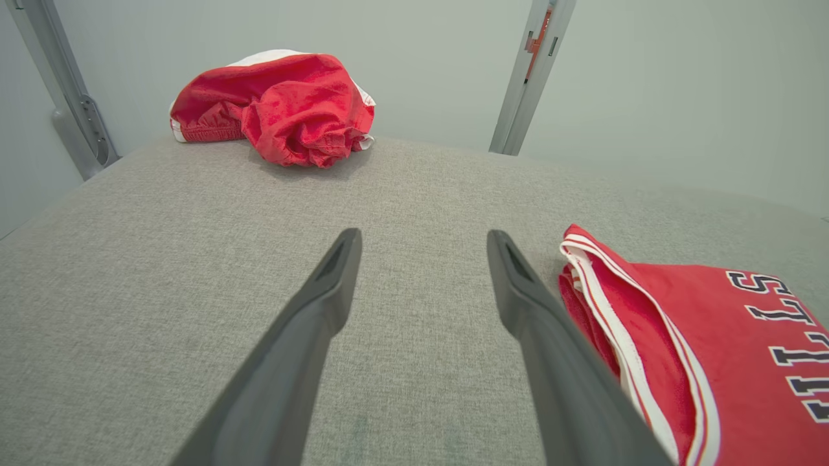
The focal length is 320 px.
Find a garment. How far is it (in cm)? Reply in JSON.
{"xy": [283, 99], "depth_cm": 32.5}
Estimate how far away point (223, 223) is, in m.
0.258
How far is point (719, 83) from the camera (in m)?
0.644
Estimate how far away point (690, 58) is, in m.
0.621
